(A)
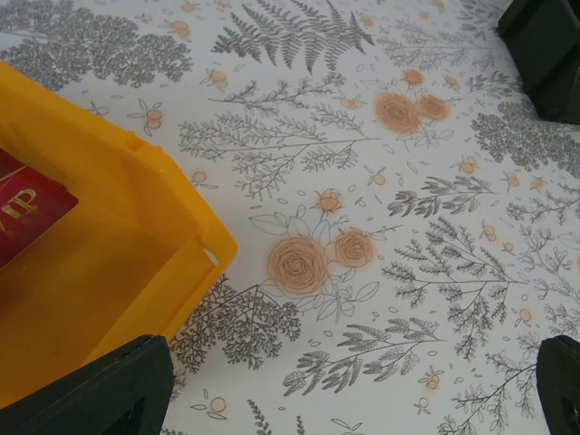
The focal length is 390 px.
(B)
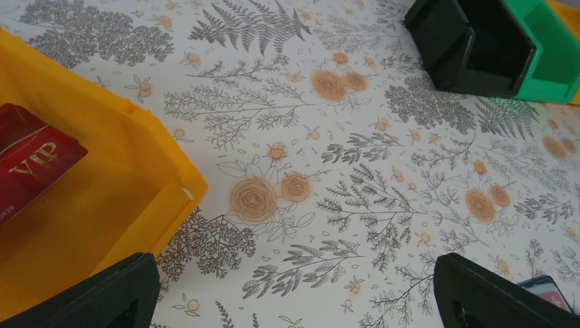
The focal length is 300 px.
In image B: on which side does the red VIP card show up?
left

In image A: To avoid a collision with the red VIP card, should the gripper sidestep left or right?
right

